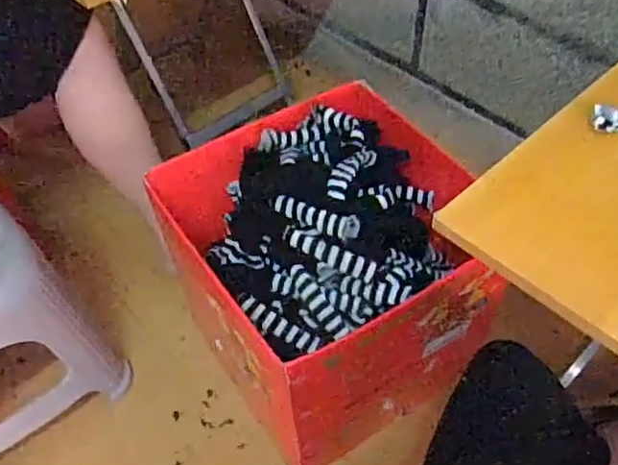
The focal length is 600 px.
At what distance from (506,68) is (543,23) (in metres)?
0.14

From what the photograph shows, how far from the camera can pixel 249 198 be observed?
791mm

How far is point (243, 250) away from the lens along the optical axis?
786mm

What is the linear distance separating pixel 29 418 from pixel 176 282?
0.37m

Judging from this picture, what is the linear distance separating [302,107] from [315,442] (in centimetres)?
48.6

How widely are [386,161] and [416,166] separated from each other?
48 mm

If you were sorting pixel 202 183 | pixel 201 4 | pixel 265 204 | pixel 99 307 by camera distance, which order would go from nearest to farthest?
pixel 265 204
pixel 202 183
pixel 99 307
pixel 201 4

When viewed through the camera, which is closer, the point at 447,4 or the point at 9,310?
the point at 9,310

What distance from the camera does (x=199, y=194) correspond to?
2.878ft

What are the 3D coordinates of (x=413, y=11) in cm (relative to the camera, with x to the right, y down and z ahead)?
(23.5, -49.3, 136.9)

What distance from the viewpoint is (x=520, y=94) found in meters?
1.26

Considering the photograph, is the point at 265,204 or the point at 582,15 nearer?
the point at 265,204

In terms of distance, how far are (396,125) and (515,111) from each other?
1.734 ft

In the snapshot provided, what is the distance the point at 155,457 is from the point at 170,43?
2.788 ft

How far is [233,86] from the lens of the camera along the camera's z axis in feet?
4.68

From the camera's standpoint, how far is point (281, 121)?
2.971 ft

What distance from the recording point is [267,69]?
146.2cm

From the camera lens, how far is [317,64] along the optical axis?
65.02 inches

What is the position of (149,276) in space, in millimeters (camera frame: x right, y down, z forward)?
(-320, 89, 1228)

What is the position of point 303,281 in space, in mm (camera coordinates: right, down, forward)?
(-6, 60, 745)

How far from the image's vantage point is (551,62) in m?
1.17

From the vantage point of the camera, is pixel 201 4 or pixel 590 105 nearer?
pixel 590 105

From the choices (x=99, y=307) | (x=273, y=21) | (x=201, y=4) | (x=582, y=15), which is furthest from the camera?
(x=273, y=21)
